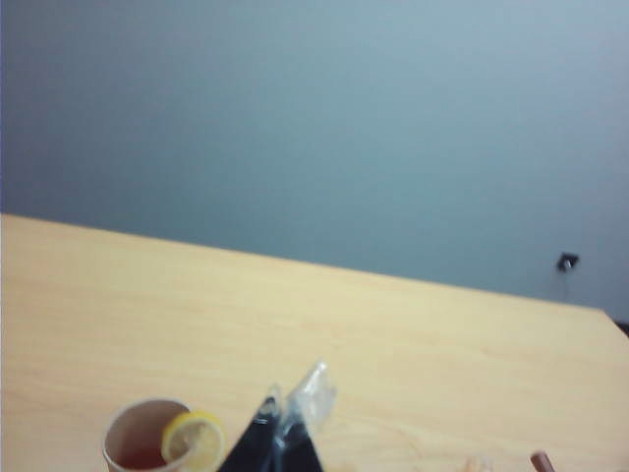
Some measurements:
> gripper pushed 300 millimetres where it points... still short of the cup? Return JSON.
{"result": false}
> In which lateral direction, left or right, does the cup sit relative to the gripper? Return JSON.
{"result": "left"}
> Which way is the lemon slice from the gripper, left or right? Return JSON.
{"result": "left"}
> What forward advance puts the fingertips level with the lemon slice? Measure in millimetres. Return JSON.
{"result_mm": 182}
